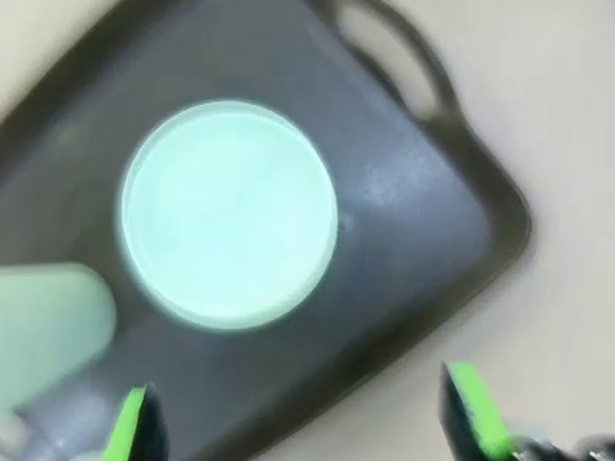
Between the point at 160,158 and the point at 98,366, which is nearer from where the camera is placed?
the point at 160,158

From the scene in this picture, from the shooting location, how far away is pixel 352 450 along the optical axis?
32.4 cm

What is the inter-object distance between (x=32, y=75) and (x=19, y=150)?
0.184 ft

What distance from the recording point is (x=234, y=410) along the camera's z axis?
325 millimetres

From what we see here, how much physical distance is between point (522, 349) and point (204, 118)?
236 millimetres

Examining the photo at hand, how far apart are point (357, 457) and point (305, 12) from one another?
0.288 meters

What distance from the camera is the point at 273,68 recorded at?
0.308m

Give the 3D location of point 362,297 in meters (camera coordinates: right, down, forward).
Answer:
(0.033, 0.041, 0.311)

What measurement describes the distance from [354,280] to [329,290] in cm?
1.6

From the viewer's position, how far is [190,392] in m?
0.328

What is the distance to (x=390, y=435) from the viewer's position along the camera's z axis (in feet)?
1.050

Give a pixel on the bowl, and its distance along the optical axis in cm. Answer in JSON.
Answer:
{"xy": [229, 214], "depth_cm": 26.7}

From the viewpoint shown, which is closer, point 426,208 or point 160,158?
point 160,158

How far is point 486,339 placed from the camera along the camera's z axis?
30.8cm

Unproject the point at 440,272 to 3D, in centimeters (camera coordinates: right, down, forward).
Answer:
(7.9, 2.5, 30.5)

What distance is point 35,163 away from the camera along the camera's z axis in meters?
0.332

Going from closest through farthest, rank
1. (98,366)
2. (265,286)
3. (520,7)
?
(265,286), (520,7), (98,366)

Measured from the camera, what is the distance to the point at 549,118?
294 millimetres
